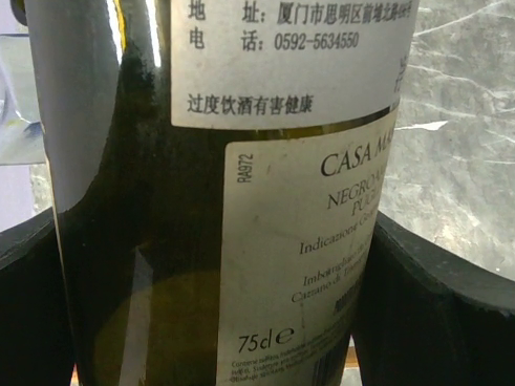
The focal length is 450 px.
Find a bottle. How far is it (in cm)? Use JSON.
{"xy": [222, 3], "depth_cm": 5.8}
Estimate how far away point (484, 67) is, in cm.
36.5
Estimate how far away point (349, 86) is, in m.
0.069
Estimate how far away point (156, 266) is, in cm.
7.5
